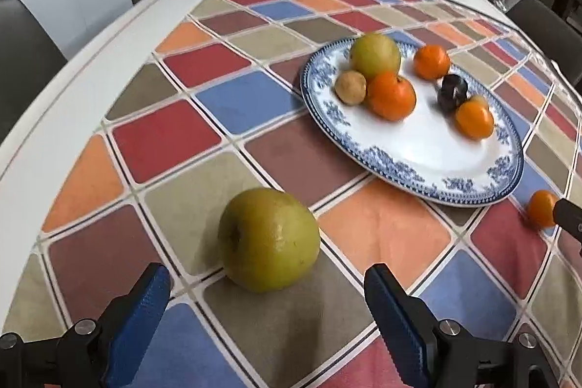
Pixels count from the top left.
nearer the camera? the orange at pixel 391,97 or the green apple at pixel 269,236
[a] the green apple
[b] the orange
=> [a]
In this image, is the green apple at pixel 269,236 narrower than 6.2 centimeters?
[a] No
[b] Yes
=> [b]
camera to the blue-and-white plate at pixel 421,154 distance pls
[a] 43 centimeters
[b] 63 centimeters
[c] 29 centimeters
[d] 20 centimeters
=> [d]
